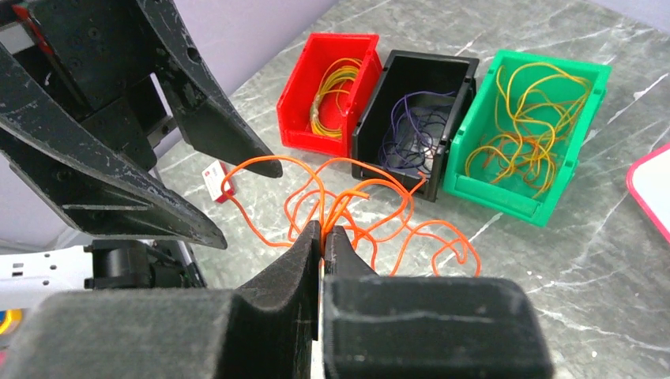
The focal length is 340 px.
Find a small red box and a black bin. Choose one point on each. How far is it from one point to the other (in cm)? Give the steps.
Small red box: pixel (329, 46), depth ≈ 54.7 cm
Black bin: pixel (417, 71), depth ≈ 48.4 cm
Offset in the image plane ≈ 14.1 cm
Depth offset = 54.7 - 48.4 = 6.3 cm
Total distance = √(offset in the image plane² + depth offset²) = √(14.1² + 6.3²) = 15.4 cm
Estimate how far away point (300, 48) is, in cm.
65.7
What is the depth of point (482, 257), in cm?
41.1
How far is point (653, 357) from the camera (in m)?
0.33
